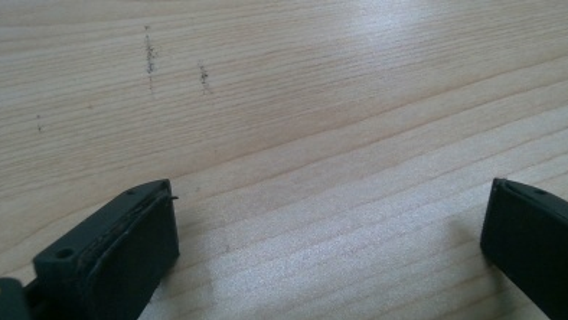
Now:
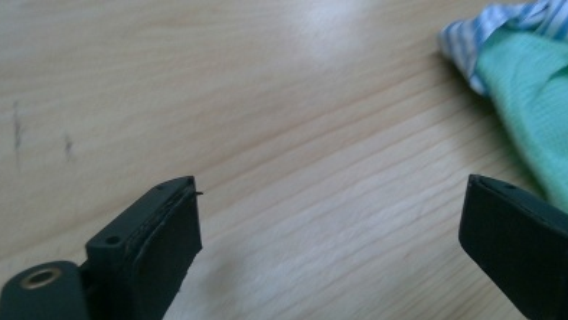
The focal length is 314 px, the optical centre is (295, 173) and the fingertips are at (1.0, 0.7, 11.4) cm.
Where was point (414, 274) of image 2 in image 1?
out of view
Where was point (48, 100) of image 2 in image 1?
[180, 26]
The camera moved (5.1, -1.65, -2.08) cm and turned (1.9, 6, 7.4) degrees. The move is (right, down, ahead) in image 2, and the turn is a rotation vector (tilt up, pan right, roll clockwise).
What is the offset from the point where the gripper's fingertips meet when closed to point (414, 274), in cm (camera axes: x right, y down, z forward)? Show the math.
Same point in image 1: out of view, so can't triangulate
Depth ~ 12.1 cm
Right of the camera = (x - centre x) * depth / focal length = (414 - 295) * 12.1 / 314 = 4.6 cm
Down from the camera = (y - centre y) * depth / focal length = (274 - 173) * 12.1 / 314 = 3.9 cm
From the fingertips = (right, down, depth) - fingertips = (4.6, 3.9, 12.1) - (1.0, 0.7, 11.4) = (3.6, 3.2, 0.7) cm
Would the fingertips close on that exact spot? no
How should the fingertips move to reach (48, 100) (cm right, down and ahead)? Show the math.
Same point in image 1: (180, 26)
Lens distortion: small
Corrected for the turn = (180, 26) rotated by (-1.9, -6, -7.4) degrees = (125, 50)
Disparity in x = 125 - 48 = 77 px
Pixels from centre = 125 - 295 = -170 px
Depth = (focal length * move right - pixels from centre * move ahead) / disparity = (314 * 5.1 - (-170) * (-2.08)) / 77 = (1601.4 - 353.6) / 77 = 1247.8 / 77 = 16.2 cm
Right of the camera ~ -12.9 cm
Down from the camera ~ -3.8 cm
From the fingertips = (right, down, depth) - fingertips = (-12.9, -3.8, 16.2) - (1.0, 0.7, 11.4) = (-13.9, -4.5, 4.8) cm
Would the fingertips close on that exact spot? no
